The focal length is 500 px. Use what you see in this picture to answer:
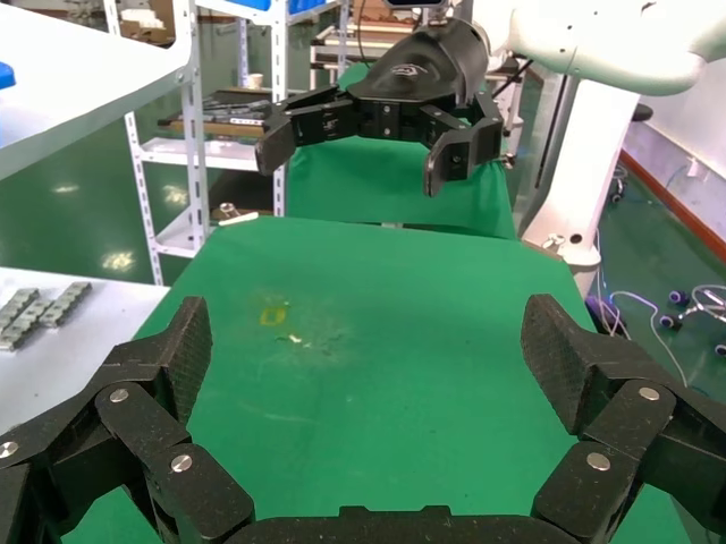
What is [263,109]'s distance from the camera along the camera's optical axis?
173.1 cm

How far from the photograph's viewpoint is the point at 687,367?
82.03 inches

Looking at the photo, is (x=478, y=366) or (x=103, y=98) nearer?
(x=103, y=98)

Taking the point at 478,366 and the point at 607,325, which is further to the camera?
the point at 607,325

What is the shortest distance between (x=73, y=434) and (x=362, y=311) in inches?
23.31

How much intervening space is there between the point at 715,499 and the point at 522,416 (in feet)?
1.567

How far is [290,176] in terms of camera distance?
54.86 inches

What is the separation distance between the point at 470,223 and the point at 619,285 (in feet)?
4.859

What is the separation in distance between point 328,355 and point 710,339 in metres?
2.292

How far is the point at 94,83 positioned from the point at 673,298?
103.75 inches

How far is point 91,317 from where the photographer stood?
79.9 centimetres

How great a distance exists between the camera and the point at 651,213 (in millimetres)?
3337

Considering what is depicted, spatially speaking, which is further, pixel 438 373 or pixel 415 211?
pixel 415 211

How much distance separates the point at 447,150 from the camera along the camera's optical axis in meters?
0.274

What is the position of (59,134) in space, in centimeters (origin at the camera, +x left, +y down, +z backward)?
(26.6, -12.1, -41.4)

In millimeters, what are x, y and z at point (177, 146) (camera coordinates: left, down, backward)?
(591, -399, -1535)

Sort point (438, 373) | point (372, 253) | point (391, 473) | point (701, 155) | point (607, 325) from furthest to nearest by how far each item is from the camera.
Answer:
point (701, 155) → point (607, 325) → point (372, 253) → point (438, 373) → point (391, 473)

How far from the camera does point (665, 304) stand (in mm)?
2442

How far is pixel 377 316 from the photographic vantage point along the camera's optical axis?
2.229 feet

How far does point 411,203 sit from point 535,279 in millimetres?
681

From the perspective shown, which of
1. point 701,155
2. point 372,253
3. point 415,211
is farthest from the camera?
point 701,155

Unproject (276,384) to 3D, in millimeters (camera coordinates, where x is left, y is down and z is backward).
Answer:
(100, 129, -556)

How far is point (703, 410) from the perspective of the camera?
105 mm
